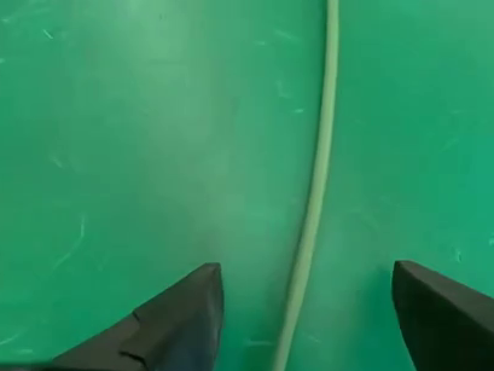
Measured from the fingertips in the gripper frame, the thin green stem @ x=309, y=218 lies 0.0 inches to the right, 0.7 inches up and 0.1 inches forward.
